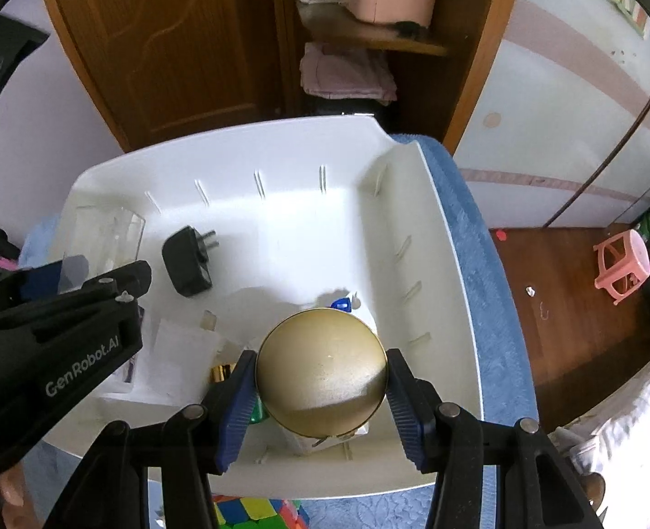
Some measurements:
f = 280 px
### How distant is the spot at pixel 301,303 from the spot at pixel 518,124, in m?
0.700

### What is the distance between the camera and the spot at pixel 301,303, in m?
0.222

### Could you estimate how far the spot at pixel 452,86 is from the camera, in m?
0.453

